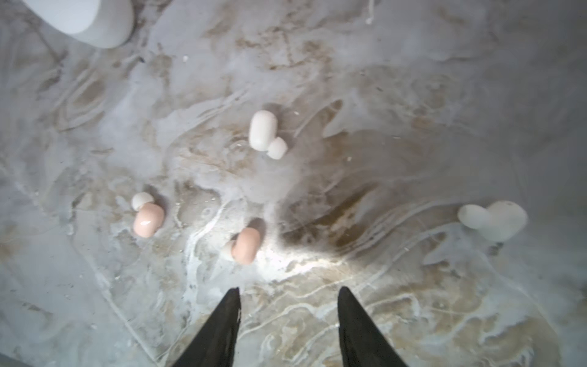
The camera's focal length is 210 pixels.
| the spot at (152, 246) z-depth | 15 cm |
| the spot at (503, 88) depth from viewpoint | 11 cm |
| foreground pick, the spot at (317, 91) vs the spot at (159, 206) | The spot at (317, 91) |
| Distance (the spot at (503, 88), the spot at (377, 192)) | 8 cm |
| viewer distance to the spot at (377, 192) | 12 cm |
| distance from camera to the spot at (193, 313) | 15 cm |
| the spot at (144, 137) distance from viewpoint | 14 cm |
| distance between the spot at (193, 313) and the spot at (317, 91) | 17 cm |
